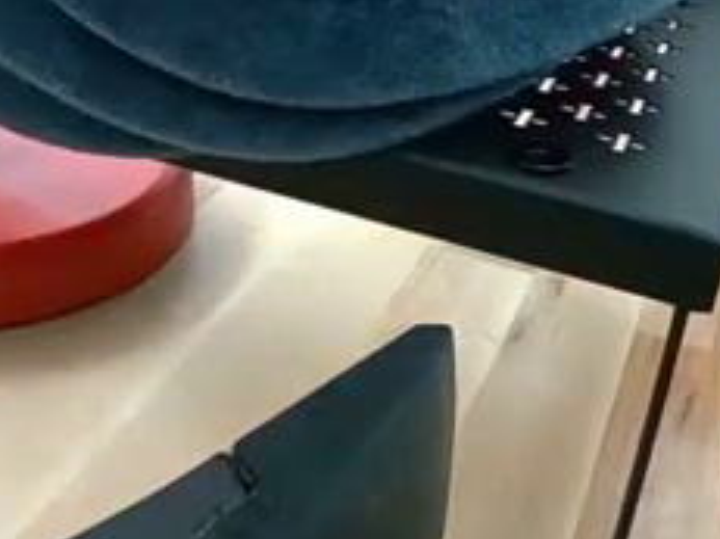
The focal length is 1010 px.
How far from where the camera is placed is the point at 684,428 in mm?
303

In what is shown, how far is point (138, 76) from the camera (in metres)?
0.147

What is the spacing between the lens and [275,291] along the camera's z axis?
0.357 meters

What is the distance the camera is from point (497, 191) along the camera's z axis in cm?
14.9

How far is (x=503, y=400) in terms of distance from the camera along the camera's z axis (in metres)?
0.309

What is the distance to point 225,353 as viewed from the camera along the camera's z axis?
0.328 meters

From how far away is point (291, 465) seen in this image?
7.6cm

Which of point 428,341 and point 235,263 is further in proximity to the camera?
point 235,263

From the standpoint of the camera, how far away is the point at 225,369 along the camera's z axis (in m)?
0.321

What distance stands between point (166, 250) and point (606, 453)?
0.175m

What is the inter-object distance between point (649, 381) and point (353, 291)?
0.106 meters

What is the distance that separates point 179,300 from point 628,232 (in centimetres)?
23.5

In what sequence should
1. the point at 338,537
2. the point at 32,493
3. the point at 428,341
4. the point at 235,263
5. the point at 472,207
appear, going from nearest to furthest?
the point at 338,537 < the point at 428,341 < the point at 472,207 < the point at 32,493 < the point at 235,263

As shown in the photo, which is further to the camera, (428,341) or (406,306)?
(406,306)

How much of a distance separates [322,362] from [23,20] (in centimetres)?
19.1

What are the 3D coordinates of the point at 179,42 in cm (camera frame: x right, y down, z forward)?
(-2.3, -3.0, 13.8)

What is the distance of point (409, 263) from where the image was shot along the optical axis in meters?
0.373

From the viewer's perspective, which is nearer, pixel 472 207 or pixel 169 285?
pixel 472 207

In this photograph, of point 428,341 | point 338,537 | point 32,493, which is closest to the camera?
point 338,537

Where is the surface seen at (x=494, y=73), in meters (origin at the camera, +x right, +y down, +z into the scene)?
(0.020, -0.029, 0.147)

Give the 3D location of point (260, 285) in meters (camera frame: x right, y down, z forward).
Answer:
(-0.032, 0.005, 0.362)

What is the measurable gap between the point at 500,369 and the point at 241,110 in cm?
19.3
